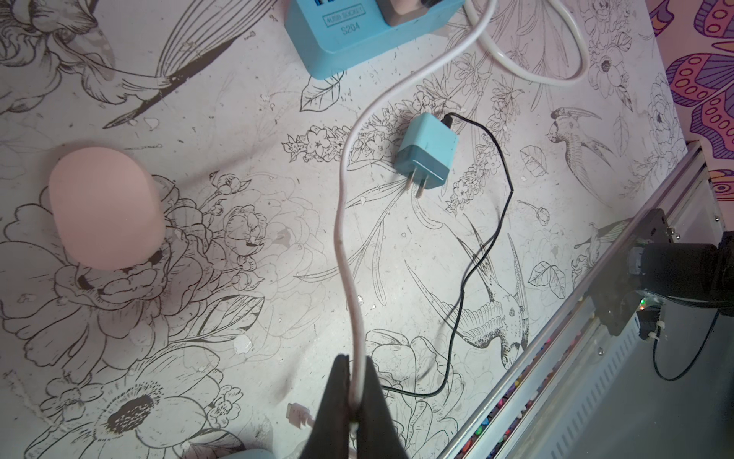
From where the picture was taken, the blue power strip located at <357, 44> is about 18 cm away.
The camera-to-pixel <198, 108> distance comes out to 17 cm.
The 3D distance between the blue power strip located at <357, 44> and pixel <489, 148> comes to 17 cm.
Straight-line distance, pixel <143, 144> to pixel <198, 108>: 4 cm.
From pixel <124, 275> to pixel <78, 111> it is 9 cm.
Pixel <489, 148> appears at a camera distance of 27 cm.
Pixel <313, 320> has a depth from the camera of 19 cm.
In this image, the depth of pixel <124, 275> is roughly 15 cm.
